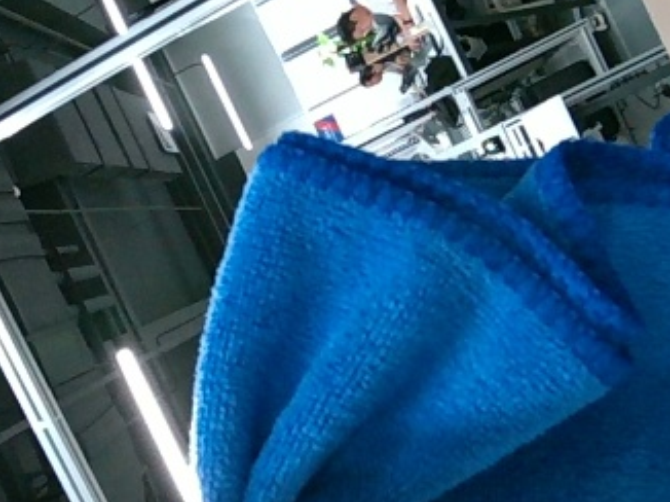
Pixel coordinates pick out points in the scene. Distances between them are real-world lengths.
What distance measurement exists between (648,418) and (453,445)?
0.037 meters

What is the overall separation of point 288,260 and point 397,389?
2.7cm

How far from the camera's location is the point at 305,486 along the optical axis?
132 mm

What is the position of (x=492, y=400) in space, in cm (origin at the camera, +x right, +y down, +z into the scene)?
(2.5, 2.4, 12.6)

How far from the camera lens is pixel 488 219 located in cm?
12.6

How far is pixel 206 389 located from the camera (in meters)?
0.130

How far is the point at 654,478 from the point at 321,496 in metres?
0.058

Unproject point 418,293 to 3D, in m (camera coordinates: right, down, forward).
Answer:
(0.013, 0.007, 0.126)

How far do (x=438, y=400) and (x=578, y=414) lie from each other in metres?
0.027

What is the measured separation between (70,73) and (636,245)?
1234 mm

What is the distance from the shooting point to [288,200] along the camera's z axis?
0.131m

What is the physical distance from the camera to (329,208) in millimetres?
130

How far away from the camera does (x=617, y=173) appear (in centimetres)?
14.5

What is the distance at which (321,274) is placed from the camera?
13.1 cm

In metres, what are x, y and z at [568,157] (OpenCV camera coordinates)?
(0.041, -0.016, 0.143)

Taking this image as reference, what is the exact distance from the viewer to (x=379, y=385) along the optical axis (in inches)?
4.99

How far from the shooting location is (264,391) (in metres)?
0.130
